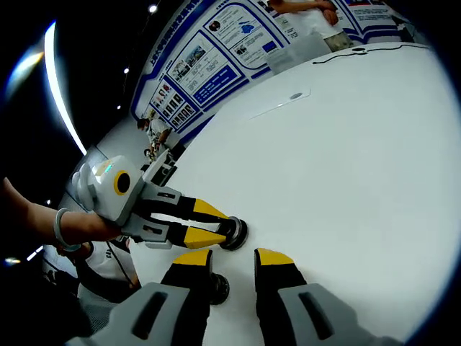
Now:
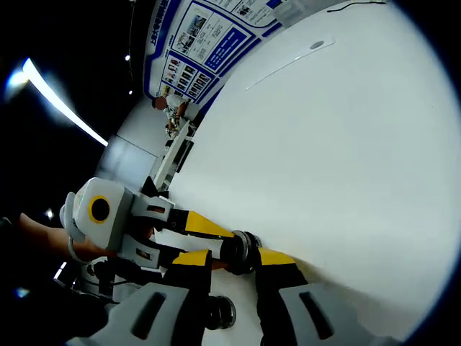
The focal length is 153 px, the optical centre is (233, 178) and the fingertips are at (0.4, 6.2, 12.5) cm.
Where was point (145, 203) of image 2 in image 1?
[156, 190]
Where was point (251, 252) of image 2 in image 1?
[241, 233]
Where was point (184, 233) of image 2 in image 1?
[188, 217]
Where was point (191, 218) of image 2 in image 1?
[198, 204]
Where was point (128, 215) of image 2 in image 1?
[138, 198]
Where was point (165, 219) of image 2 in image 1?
[175, 203]
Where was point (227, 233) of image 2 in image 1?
[225, 216]
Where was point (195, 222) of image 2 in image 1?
[201, 206]
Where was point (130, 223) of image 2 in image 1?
[139, 205]
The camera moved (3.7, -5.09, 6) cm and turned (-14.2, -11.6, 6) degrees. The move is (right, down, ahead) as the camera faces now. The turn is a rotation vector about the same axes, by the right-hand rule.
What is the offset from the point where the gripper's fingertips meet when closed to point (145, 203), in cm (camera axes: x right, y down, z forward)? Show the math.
Same point in image 1: (156, 190)
Lens distortion: too large to triangulate
Depth by eye ~ 14.8 cm
Right of the camera ~ -9.7 cm
Down from the camera ~ 2.8 cm
Offset = (right, down, depth) - fingertips = (-9.7, 2.8, 14.8) - (0.4, 6.2, 12.5) = (-10.1, -3.4, 2.3) cm
Between the fingers? no
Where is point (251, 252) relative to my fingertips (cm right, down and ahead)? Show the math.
Same point in image 1: (241, 233)
Lens distortion: too large to triangulate
Depth by eye ~ 11.8 cm
Right of the camera ~ 1.5 cm
Down from the camera ~ 6.2 cm
Offset = (right, down, depth) - fingertips = (1.5, 6.2, 11.8) - (0.4, 6.2, 12.5) = (1.1, 0.0, -0.7) cm
Between the fingers? yes
